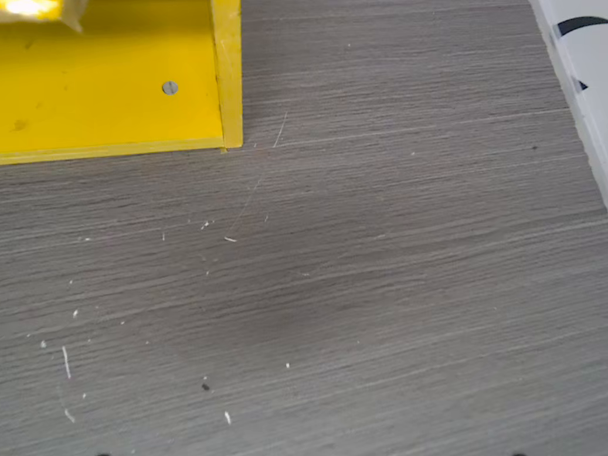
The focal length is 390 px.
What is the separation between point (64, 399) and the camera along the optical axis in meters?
0.21

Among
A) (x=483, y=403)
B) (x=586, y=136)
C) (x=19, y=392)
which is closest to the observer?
(x=19, y=392)

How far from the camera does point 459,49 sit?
32.2cm

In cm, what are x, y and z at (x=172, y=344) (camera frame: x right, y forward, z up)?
(-7.6, 22.8, -6.4)

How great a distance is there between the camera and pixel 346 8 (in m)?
0.32

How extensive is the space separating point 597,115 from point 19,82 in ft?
1.53

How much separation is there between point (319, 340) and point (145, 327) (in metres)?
0.10

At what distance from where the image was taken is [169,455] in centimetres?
21.0

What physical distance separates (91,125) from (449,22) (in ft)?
0.92

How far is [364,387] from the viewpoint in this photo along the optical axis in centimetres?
23.4

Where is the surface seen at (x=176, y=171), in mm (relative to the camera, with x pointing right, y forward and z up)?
(-83, 259, 33)

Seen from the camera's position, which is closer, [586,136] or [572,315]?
[572,315]

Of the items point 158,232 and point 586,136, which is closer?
point 158,232

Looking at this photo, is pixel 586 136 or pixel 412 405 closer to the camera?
pixel 412 405

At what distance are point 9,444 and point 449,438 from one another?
244mm

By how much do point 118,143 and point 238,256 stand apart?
9.8cm

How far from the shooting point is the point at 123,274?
23.6cm

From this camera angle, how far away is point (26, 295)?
226 millimetres

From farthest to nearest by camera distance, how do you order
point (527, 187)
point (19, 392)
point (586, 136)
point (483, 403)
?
point (586, 136) > point (527, 187) > point (483, 403) > point (19, 392)

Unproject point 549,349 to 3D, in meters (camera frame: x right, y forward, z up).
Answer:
(0.166, 0.257, -0.078)

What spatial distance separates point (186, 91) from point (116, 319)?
0.14m

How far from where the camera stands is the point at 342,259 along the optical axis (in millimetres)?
256

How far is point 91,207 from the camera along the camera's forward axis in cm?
24.5
